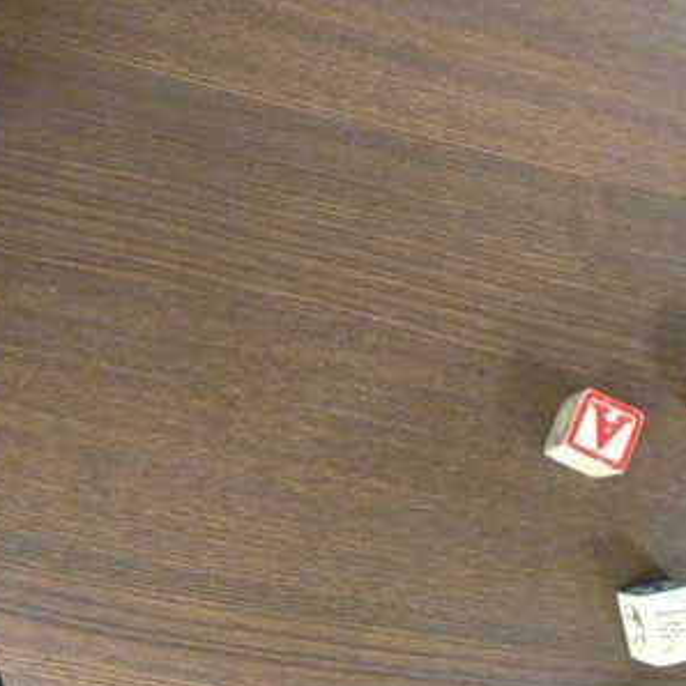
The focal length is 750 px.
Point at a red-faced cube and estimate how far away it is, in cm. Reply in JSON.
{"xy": [595, 427], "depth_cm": 33.5}
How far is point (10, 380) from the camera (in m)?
0.345
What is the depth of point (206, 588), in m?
0.337
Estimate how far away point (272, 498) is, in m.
0.347
